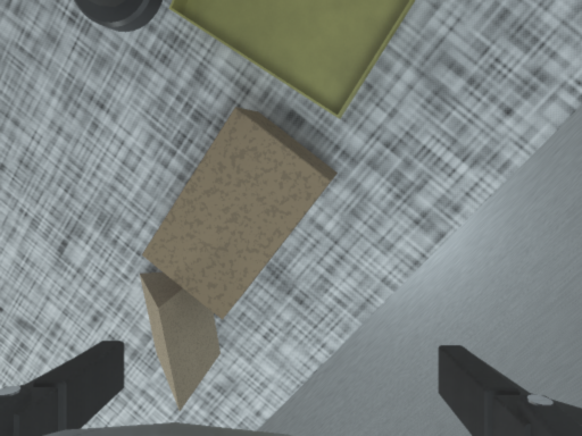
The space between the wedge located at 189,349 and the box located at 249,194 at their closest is 9mm.
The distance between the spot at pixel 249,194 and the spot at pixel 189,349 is 161mm.
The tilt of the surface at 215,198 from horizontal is 0 degrees.
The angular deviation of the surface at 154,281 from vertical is 0 degrees.
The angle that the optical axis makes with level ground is 73 degrees.
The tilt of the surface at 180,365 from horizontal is 90 degrees.
